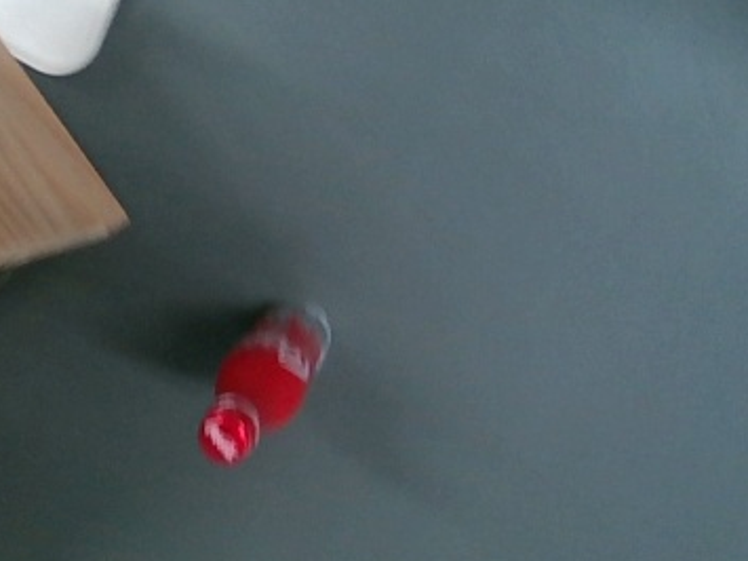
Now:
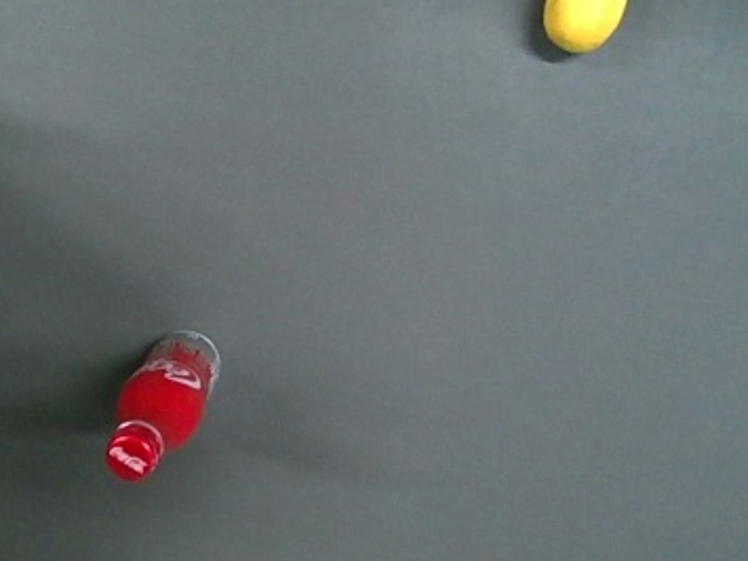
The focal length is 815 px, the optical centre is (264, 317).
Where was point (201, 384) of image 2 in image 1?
[308, 372]
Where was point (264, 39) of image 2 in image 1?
[486, 24]
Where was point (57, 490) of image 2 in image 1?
[129, 417]
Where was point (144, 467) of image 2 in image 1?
[234, 455]
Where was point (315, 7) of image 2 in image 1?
[552, 5]
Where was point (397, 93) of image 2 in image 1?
[610, 124]
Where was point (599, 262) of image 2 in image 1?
out of view
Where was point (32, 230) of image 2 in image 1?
[181, 155]
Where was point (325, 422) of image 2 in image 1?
[416, 438]
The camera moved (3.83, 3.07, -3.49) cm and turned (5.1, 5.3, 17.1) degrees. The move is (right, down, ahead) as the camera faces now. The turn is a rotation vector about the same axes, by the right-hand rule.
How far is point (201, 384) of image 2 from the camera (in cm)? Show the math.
In image 1: (308, 372)
Lens distortion: small
With the camera's turn undone = (308, 372) rotated by (-5.1, -5.3, -17.1) degrees = (259, 440)
Parallax in x = 259 - 201 = 58 px
Pixels from centre = 259 - 264 = -5 px
Depth = (focal length × move right - pixels from centre × move ahead) / parallax = (815 × 3.83 - (-5) × (-3.49)) / 58 = (3121.45 - 17.45) / 58 = 3104 / 58 = 53.5 cm
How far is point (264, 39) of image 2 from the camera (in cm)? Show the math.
In image 1: (486, 24)
Lens distortion: small
With the camera's turn undone = (486, 24) rotated by (-5.1, -5.3, -17.1) degrees = (322, 68)
Parallax in x = 322 - 264 = 58 px
Pixels from centre = 322 - 264 = 58 px
Depth = (focal length × move right - pixels from centre × move ahead) / parallax = (815 × 3.83 - 58 × (-3.49)) / 58 = (3121.45 - (-202.42)) / 58 = 3323.87 / 58 = 57.3 cm
